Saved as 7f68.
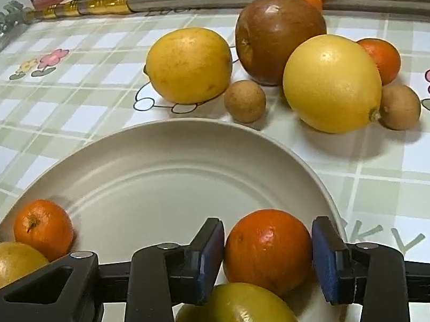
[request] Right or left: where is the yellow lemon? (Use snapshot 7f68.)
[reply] Right.
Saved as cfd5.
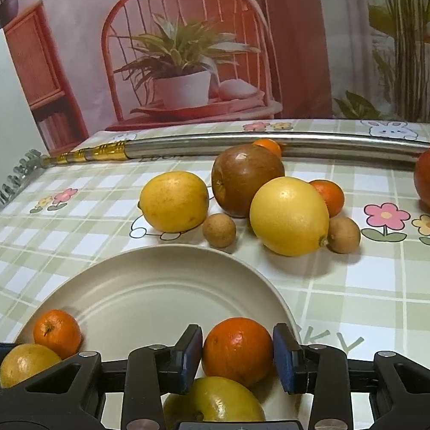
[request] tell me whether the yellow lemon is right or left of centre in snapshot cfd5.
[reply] Right.
